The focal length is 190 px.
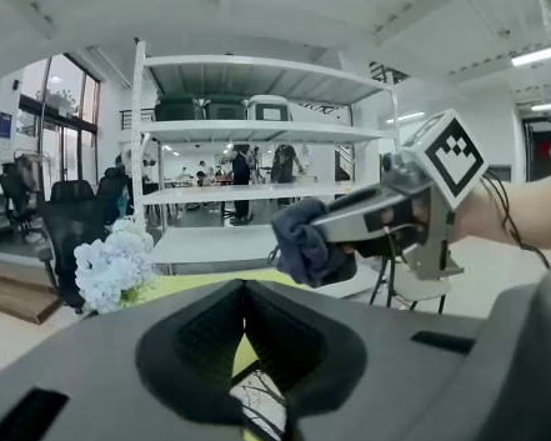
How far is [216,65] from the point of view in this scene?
920 mm

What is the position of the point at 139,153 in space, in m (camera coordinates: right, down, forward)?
(-0.747, -0.360, 0.823)

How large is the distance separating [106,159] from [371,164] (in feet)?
24.736

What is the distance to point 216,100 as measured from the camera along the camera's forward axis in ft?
3.408

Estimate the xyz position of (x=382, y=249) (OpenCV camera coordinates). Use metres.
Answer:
(0.142, 0.040, 0.243)

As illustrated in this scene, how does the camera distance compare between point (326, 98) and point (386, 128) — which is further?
point (386, 128)

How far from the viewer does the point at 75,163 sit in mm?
3362

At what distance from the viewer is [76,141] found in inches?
128.94

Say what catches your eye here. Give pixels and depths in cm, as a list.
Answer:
- cloth [309, 239]: 20.9 cm

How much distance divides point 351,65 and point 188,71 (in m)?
1.923

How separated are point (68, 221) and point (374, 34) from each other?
391.4 centimetres

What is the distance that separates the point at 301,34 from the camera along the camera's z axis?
1517 millimetres

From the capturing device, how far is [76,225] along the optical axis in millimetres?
963

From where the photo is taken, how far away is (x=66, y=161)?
2.990 metres

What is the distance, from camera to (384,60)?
1.962 m

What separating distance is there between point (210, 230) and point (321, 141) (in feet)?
4.606

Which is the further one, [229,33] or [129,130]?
[129,130]

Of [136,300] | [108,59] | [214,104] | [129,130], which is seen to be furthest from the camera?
[129,130]
